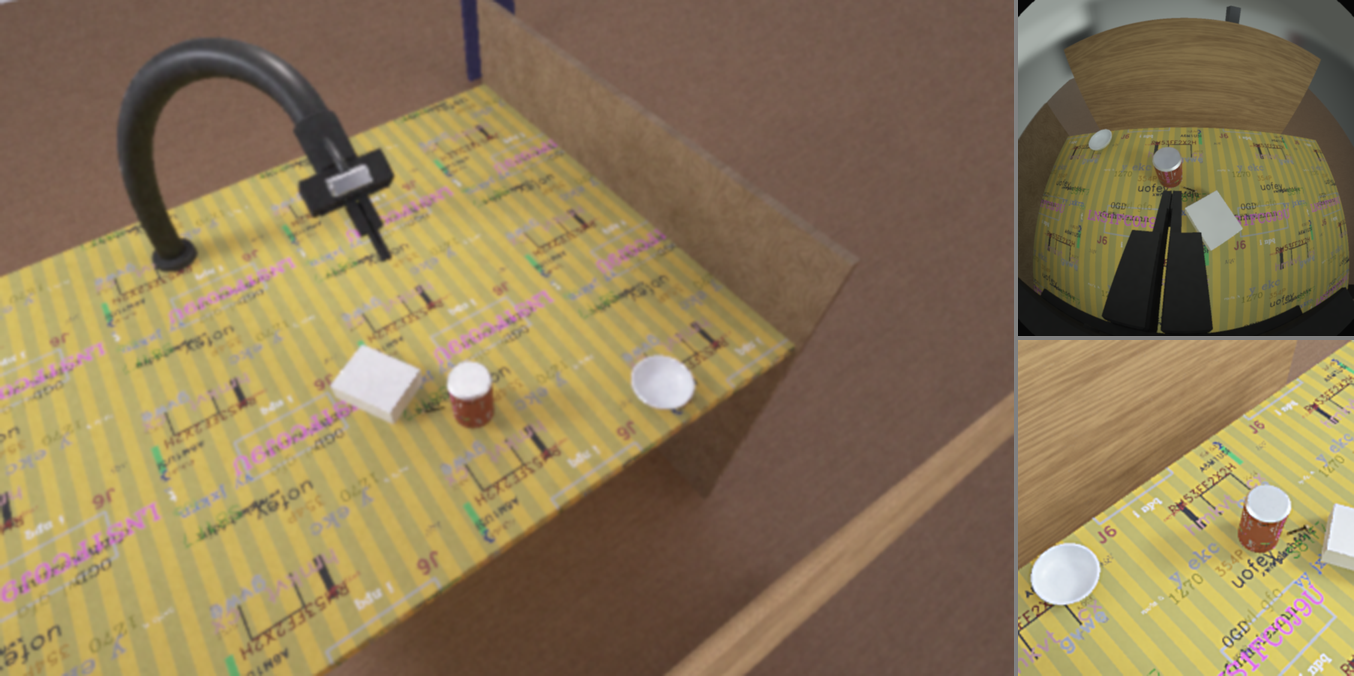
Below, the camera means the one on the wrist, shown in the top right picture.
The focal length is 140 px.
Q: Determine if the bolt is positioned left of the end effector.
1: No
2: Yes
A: 1: No
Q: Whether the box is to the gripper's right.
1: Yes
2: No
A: 1: Yes
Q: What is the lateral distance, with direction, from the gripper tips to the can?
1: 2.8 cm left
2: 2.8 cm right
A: 1: 2.8 cm left
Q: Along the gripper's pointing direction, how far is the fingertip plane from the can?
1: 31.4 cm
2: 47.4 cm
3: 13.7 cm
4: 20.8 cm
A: 4: 20.8 cm
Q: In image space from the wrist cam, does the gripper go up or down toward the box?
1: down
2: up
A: 1: down
